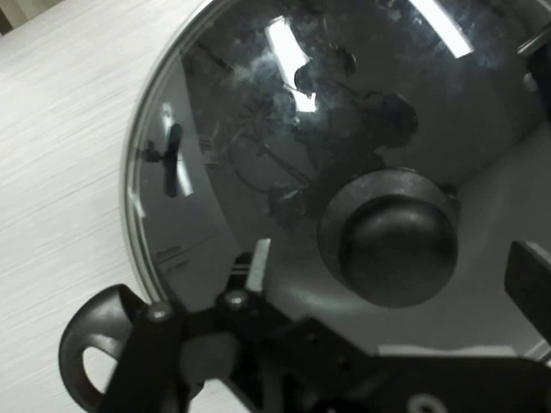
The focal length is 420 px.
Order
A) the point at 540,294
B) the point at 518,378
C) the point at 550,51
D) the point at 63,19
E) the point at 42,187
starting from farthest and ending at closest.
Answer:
the point at 42,187, the point at 63,19, the point at 550,51, the point at 540,294, the point at 518,378

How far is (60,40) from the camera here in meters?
0.289

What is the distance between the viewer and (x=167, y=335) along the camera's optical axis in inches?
3.96

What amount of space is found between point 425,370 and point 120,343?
7.46 inches

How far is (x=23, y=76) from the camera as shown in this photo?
298mm

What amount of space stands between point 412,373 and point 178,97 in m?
0.151

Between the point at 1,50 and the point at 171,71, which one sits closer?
the point at 171,71

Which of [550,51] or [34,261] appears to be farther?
[34,261]

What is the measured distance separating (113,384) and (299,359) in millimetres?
37

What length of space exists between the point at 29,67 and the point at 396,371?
1.019 ft

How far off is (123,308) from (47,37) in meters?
0.186

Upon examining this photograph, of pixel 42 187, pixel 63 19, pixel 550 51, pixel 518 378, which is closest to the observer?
pixel 518 378

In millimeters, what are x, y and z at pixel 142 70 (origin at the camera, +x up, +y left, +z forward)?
(90, 87, 288)

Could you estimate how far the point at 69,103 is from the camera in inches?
11.81

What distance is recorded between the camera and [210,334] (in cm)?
11.1

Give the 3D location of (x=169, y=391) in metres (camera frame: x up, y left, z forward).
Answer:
(-0.036, 0.021, 0.085)

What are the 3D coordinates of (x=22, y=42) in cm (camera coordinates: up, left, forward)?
(10.7, 16.4, 29.1)

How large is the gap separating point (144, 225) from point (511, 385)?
0.171m

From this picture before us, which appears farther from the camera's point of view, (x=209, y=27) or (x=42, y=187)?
(x=42, y=187)

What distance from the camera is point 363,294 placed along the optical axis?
15.6 cm

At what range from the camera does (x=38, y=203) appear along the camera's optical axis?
323 millimetres

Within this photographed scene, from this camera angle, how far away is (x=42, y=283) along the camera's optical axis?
34.2 cm

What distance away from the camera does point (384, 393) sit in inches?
2.89
